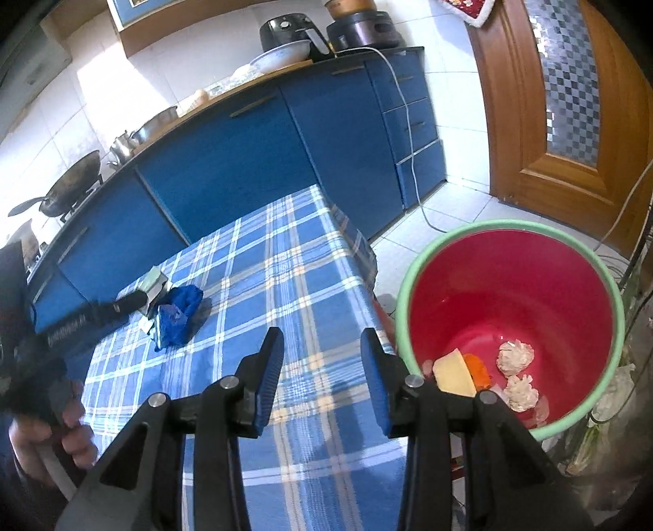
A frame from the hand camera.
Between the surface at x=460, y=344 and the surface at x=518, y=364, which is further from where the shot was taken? The surface at x=460, y=344.
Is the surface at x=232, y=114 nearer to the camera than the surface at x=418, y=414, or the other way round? The surface at x=418, y=414.
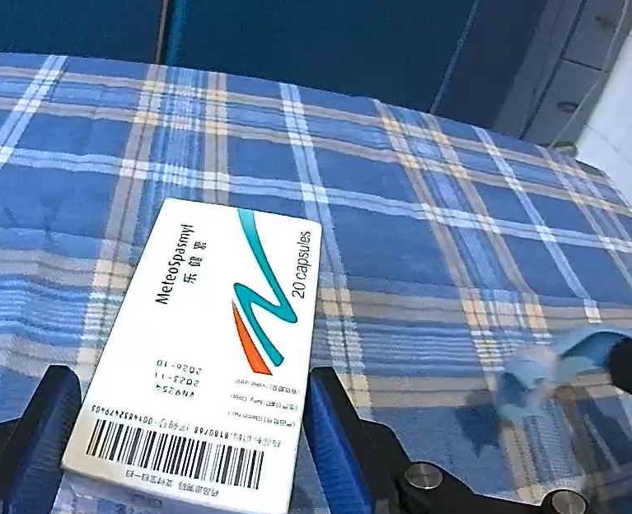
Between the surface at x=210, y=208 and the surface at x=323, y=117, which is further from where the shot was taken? The surface at x=323, y=117.
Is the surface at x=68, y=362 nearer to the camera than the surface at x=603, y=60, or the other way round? The surface at x=68, y=362.
